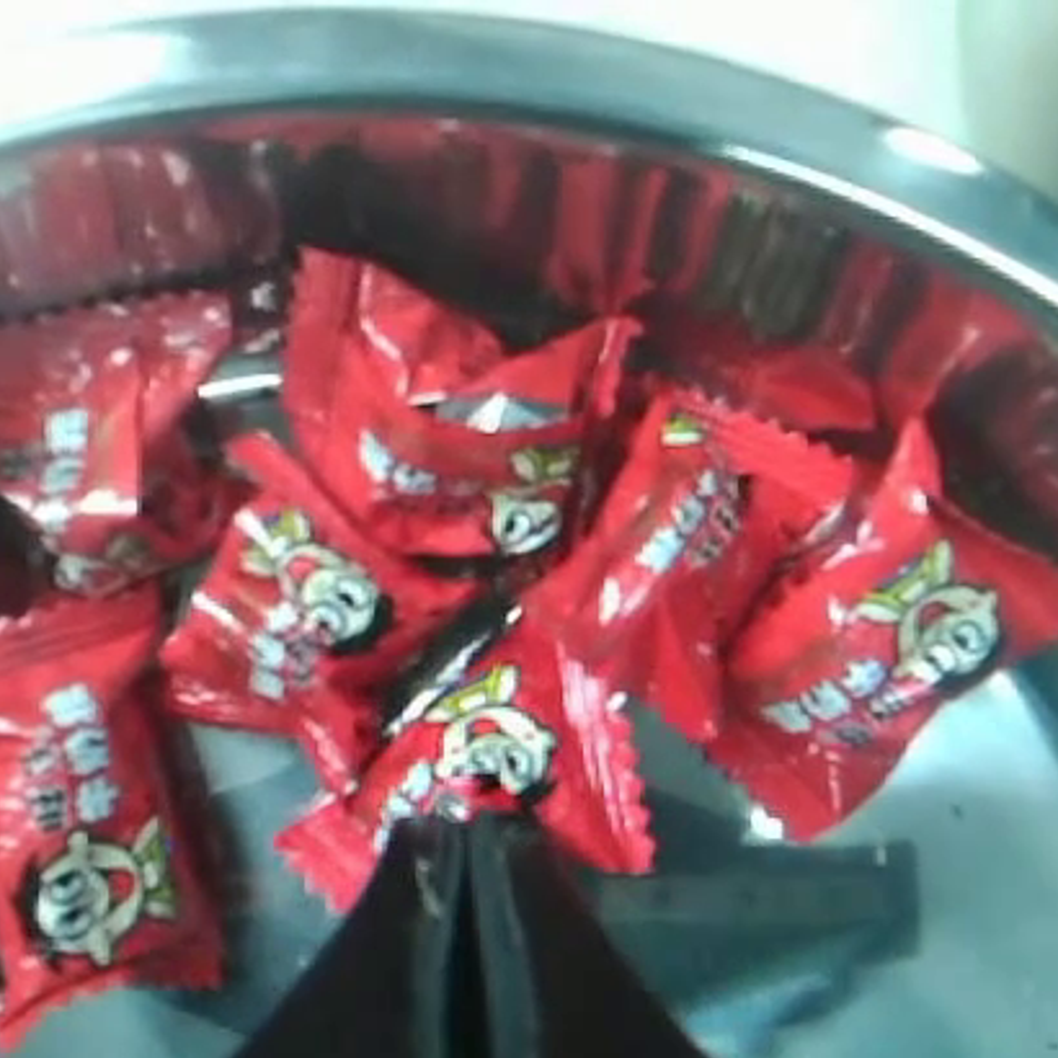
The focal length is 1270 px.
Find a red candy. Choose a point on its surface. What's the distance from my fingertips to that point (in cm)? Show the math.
Where the fingertips would meet: pixel (470, 903), depth ≈ 12.0 cm
Red candy: pixel (34, 723), depth ≈ 12.2 cm
Forward = object depth - fingertip depth = 12.2 - 12.0 = 0.2 cm
Right of the fingertips ≈ -4.2 cm
Down from the fingertips ≈ -1.7 cm
Distance = √(forward² + right² + down²) = √(0.2² + (-4.2)² + (-1.7)²) = 4.5 cm
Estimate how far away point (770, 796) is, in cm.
13.7
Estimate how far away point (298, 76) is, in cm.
10.3
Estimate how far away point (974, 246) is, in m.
0.107
